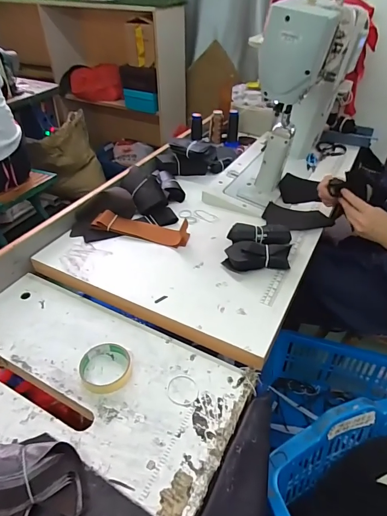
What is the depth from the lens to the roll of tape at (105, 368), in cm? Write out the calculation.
Opposite edges: (78, 368), (131, 368)
Physical span across the line of sight ≈ 8.8 cm
Span in the image = 131 - 78 = 53 px
Focal length ≈ 360 px
Depth = focal length × physical span / span in the image = 360 × 8.8 / 53 = 59.8 cm
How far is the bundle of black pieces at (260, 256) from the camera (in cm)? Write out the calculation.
Opposite edges: (221, 262), (289, 262)
Physical span across the line of sight ≈ 14.2 cm
Span in the image = 289 - 221 = 68 px
Depth = focal length × physical span / span in the image = 360 × 14.2 / 68 = 75.2 cm
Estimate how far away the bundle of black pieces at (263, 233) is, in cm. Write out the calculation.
Opposite edges: (228, 232), (291, 235)
Physical span across the line of sight ≈ 14.4 cm
Span in the image = √((291 - 228)² + (235 - 232)²) = 63 px
Depth = focal length × physical span / span in the image = 360 × 14.4 / 63 = 82.3 cm
